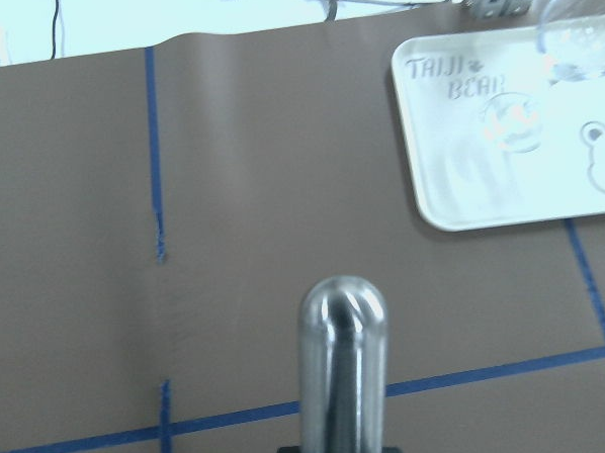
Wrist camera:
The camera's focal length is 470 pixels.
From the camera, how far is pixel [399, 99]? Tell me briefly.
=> Somewhere near 19.6 in.
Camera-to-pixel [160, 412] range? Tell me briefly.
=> Approximately 16.0 in.
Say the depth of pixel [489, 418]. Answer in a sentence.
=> The depth is 15.8 in.
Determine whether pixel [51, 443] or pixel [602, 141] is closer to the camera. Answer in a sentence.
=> It's pixel [51, 443].
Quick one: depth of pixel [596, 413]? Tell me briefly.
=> Maybe 15.9 in.
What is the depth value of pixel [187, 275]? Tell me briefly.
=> 17.5 in or so.
